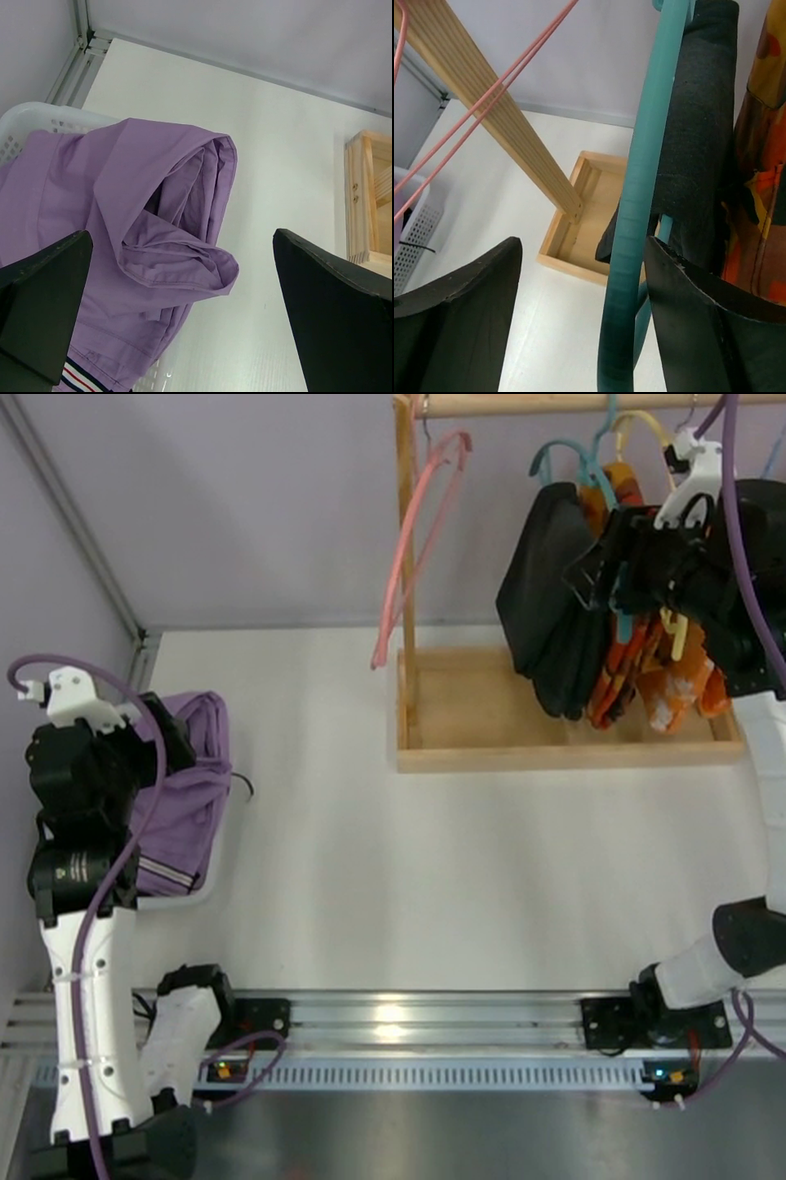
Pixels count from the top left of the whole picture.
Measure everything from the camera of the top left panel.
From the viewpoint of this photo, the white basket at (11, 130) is 386 millimetres away.
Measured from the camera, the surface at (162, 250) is 277 millimetres away.
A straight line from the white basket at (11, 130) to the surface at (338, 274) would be 414 millimetres long.
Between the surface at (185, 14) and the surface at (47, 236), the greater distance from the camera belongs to the surface at (185, 14).
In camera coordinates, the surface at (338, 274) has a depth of 91 millimetres.
